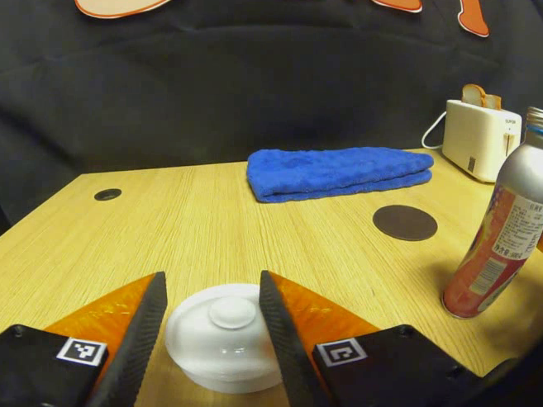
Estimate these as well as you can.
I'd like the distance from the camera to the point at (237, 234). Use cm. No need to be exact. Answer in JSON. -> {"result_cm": 33}
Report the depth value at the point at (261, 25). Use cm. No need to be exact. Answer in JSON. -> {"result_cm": 38}
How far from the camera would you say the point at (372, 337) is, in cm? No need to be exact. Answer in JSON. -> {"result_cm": 8}
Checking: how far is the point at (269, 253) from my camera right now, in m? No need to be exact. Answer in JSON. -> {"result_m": 0.30}
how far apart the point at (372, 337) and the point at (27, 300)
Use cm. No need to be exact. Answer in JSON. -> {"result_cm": 30}
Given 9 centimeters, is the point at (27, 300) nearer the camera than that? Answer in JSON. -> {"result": false}
